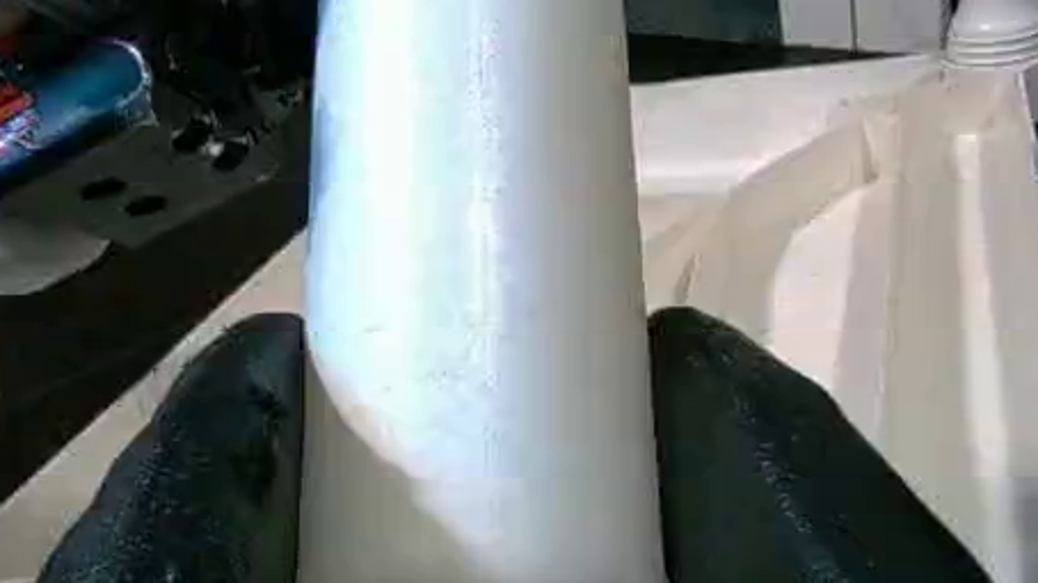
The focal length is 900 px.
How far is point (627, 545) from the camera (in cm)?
8.6
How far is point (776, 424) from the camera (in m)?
0.08
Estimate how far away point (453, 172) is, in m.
0.09
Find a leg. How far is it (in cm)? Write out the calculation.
Pixel: (467, 216)
Edges: (309, 258), (641, 258)
Span in pixels = 641 − 309 = 332 px
True span ≈ 3.6 cm
Depth = focal length × true span / span in pixels = 900 × 3.6 / 332 = 9.8 cm
